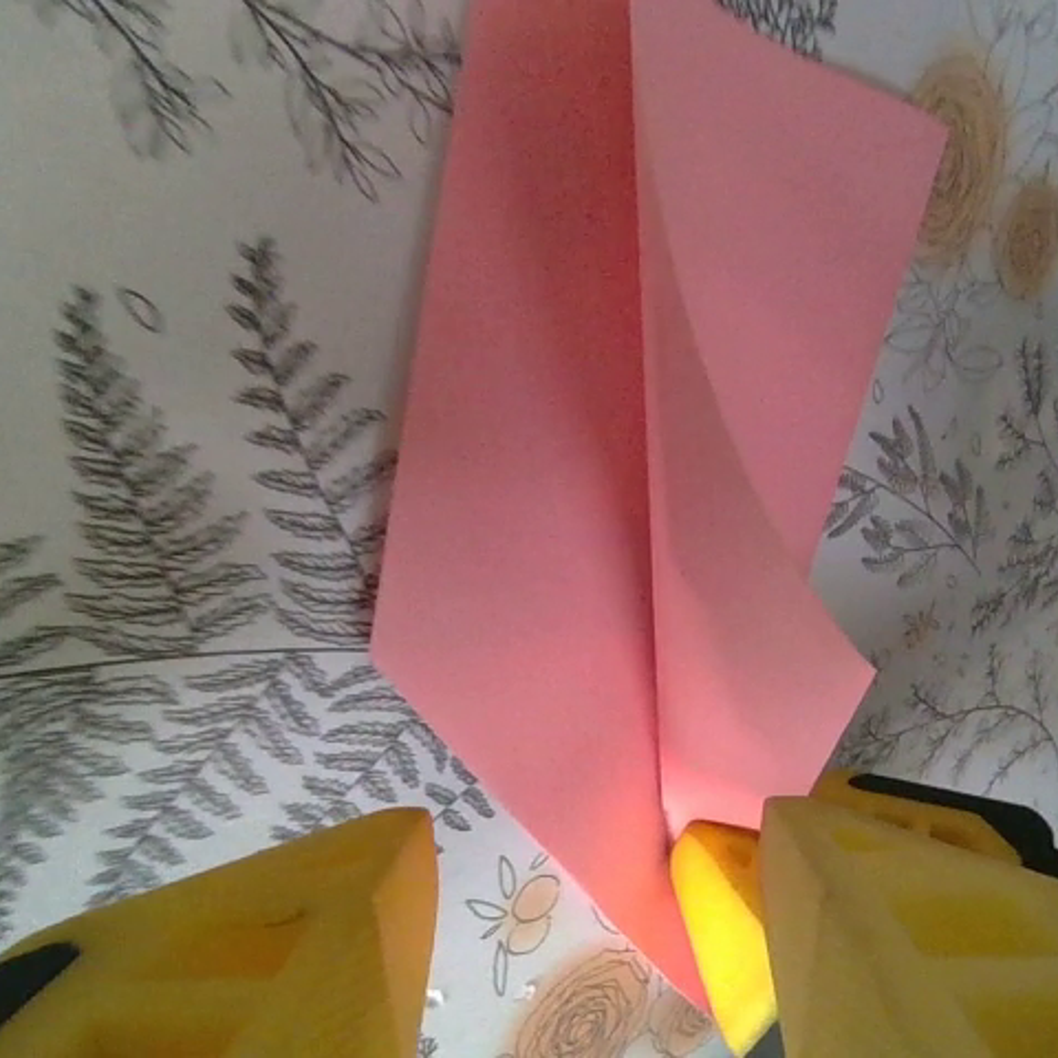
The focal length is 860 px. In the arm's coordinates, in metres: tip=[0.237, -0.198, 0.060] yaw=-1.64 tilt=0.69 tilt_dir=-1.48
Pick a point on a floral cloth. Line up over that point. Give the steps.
Floral cloth: at (150, 208)
Where the gripper would land: (399, 682)
Gap right in the image ~ -0.023 m
Gap up in the image ~ 0.067 m
Image right, in the arm's axes = (cos(yaw), sin(yaw)) = (cos(-1.64), sin(-1.64)) = (-0.069, -0.998)
Image up, in the arm's axes = (-sin(yaw), cos(yaw)) = (0.998, -0.069)
Move = gap right * image right + gap up * image up = -0.023 * (-0.069, -0.998) + 0.067 * (0.998, -0.069) = (0.068, 0.018) m
New position = tip + move = (0.237, -0.198) + (0.068, 0.018) = (0.305, -0.180) m
Distance to move = sqrt(0.068**2 + 0.018**2) = 0.070 m
Lined up before moving (within 0.02 m)? 0.070 >= 0.02, so no
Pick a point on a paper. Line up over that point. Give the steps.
Paper: at (642, 364)
Where the gripper would land: (399, 682)
Gap right in the image ~ 0.046 m
Gap up in the image ~ 0.042 m
Image right, in the arm's axes = (cos(yaw), sin(yaw)) = (cos(-1.64), sin(-1.64)) = (-0.069, -0.998)
Image up, in the arm's axes = (-sin(yaw), cos(yaw)) = (0.998, -0.069)
Move = gap right * image right + gap up * image up = 0.046 * (-0.069, -0.998) + 0.042 * (0.998, -0.069) = (0.039, -0.049) m
New position = tip + move = (0.237, -0.198) + (0.039, -0.049) = (0.276, -0.247) m
Distance to move = sqrt(0.039**2 + (-0.049)**2) = 0.063 m
Lined up before moving (within 0.02 m)? 0.063 >= 0.02, so no
